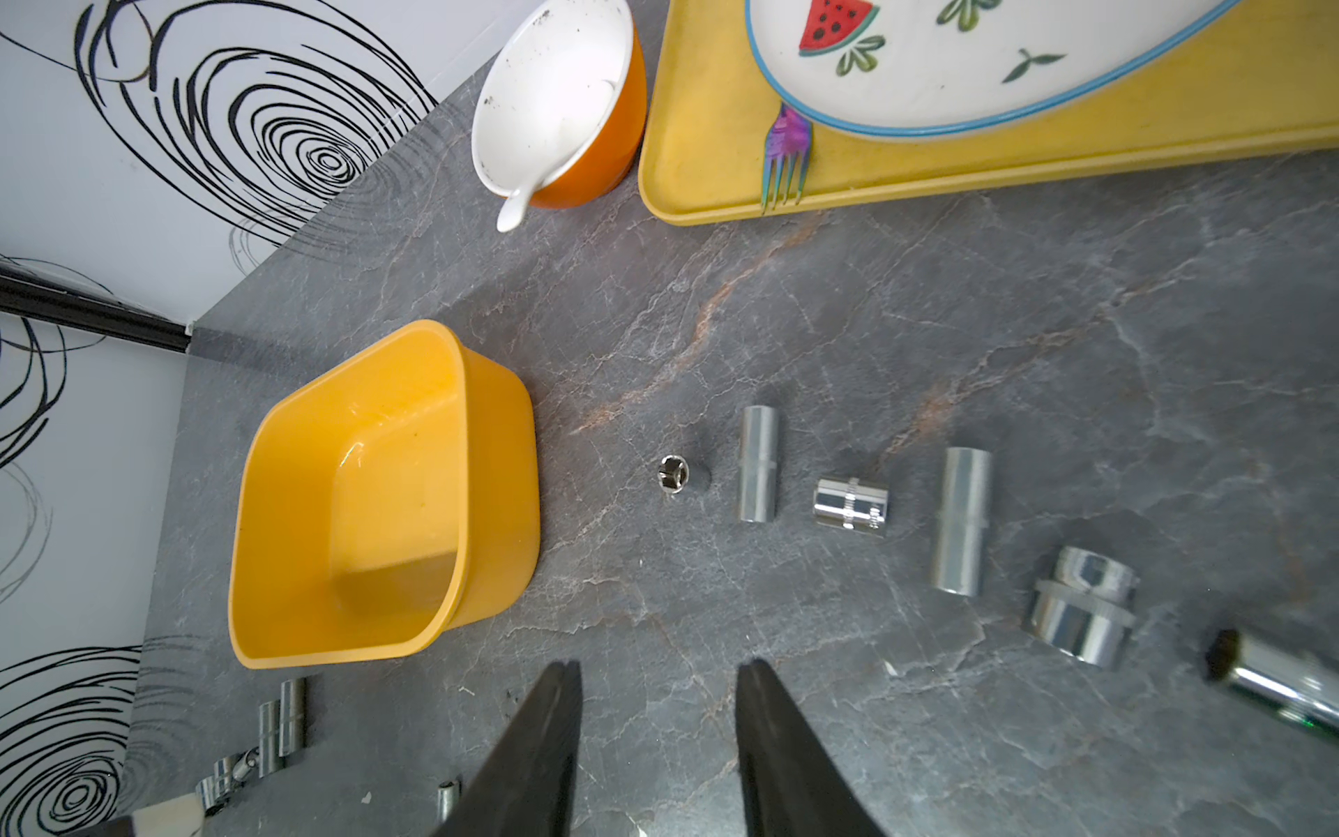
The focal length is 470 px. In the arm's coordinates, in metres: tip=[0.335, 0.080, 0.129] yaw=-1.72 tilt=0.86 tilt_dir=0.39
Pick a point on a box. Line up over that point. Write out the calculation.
Box: at (501, 464)
Going straight down, the gripper lands at: (808, 613)
Offset right in the picture: about -0.143 m
Offset up in the picture: about 0.063 m
Picture right, in the arm's axes = (cos(yaw), sin(yaw)) = (cos(-1.72), sin(-1.72)) = (-0.149, -0.989)
Picture up, in the arm's axes = (-sin(yaw), cos(yaw)) = (0.989, -0.149)
Move = offset right * picture right + offset up * picture up = -0.143 * (-0.149, -0.989) + 0.063 * (0.989, -0.149) = (0.084, 0.132) m
Target = tip + move = (0.335, 0.080) + (0.084, 0.132) = (0.419, 0.212) m
Distance to move = sqrt(0.084^2 + 0.132^2) = 0.156 m
Lined up to begin with (within 0.02 m)? 0.156 >= 0.02, so no
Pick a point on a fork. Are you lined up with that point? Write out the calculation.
Fork: at (785, 160)
Going straight down, the gripper lands at: (808, 613)
Offset right in the picture: about 0.006 m, ignoring height (the point only appears left of the landing spot because of the viewpoint)
Offset up in the picture: about 0.197 m
Picture right, in the arm's axes = (cos(yaw), sin(yaw)) = (cos(-1.72), sin(-1.72)) = (-0.149, -0.989)
Picture up, in the arm's axes = (-sin(yaw), cos(yaw)) = (0.989, -0.149)
Move = offset right * picture right + offset up * picture up = 0.006 * (-0.149, -0.989) + 0.197 * (0.989, -0.149) = (0.194, -0.035) m
Target = tip + move = (0.335, 0.080) + (0.194, -0.035) = (0.529, 0.045) m
Distance to move = sqrt(0.194^2 + (-0.035)^2) = 0.197 m
Lined up (within 0.02 m)? 0.197 >= 0.02, so no
